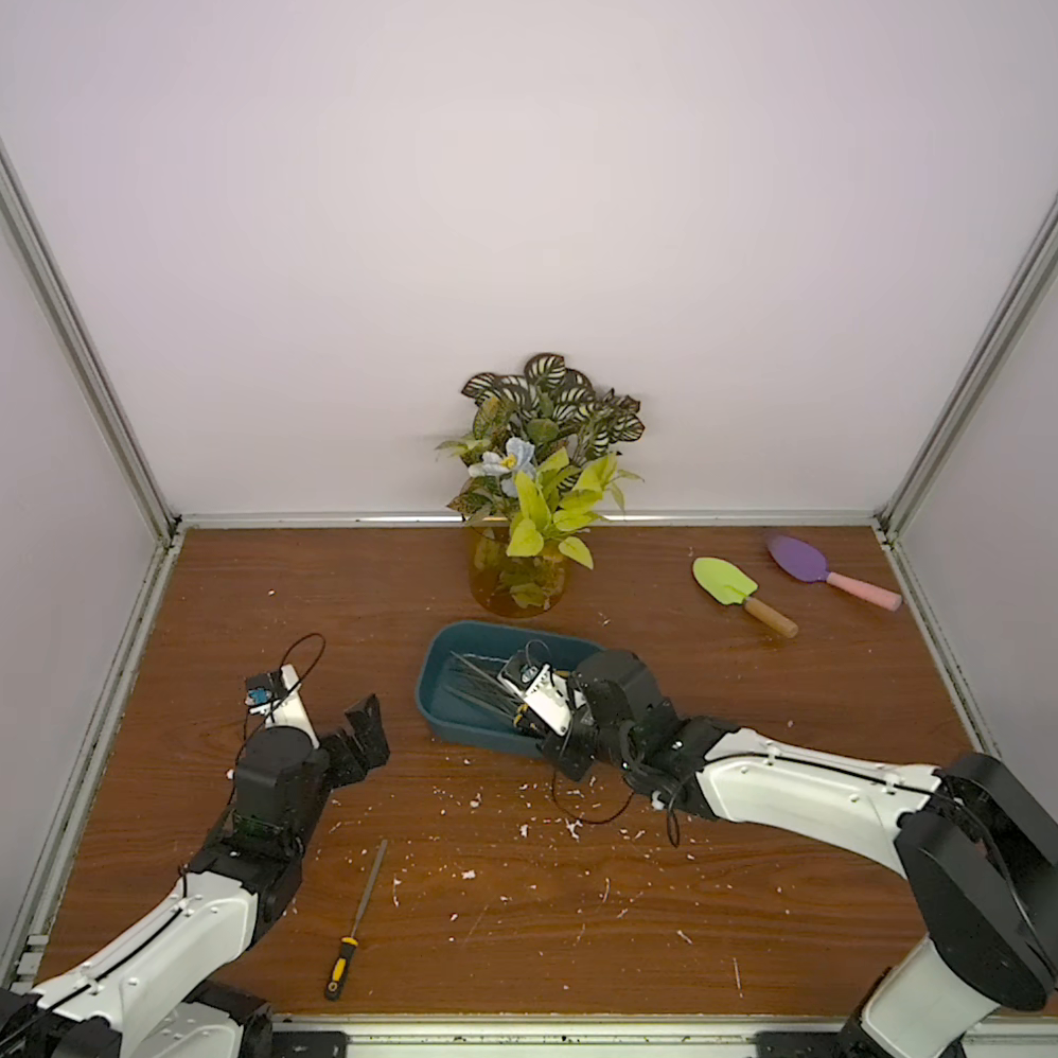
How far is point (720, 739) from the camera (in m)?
0.65
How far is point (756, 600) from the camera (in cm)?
112.0
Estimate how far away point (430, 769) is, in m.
0.97
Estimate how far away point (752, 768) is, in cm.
60.0
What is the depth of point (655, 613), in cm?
113.0
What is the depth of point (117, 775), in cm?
97.4
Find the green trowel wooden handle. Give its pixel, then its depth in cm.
(725, 581), 116.1 cm
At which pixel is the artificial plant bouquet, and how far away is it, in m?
(542, 460), 0.987 m
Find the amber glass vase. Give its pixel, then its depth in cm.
(516, 588), 112.2 cm
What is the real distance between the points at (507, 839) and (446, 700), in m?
0.20
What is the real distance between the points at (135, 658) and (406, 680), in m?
0.43
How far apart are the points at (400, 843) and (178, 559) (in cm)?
60.1
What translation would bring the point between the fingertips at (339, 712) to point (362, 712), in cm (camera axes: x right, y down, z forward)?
4.0, -1.4, -8.8
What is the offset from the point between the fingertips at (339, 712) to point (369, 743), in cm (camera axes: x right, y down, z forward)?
4.7, 1.8, -8.7
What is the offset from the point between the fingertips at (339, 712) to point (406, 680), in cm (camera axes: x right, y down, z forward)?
6.7, -2.7, 9.1
